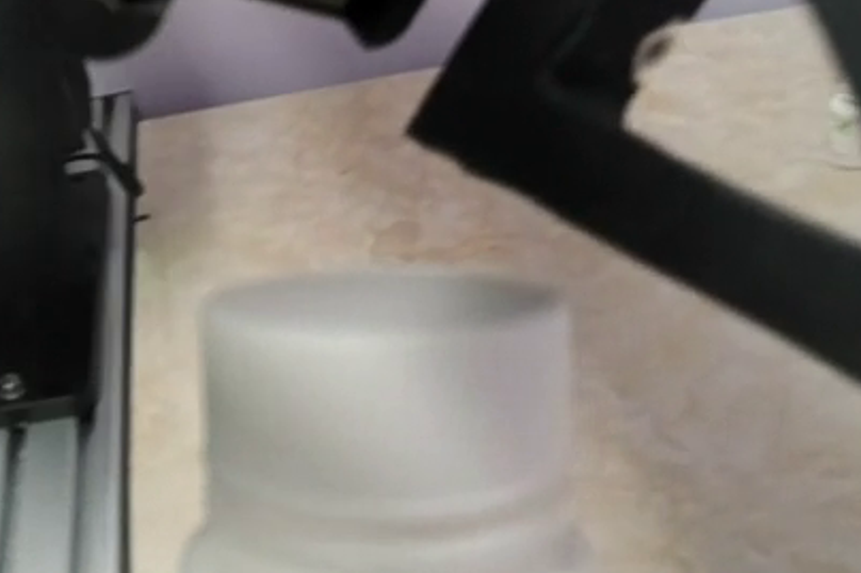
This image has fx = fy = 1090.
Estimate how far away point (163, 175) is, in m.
0.620
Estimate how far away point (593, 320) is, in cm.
46.4
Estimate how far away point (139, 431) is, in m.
0.434
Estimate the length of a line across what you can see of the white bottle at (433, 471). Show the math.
True size ≈ 2.6 cm
Edges: (209, 471), (565, 471)
Size in pixels = 565 - 209 = 356 px
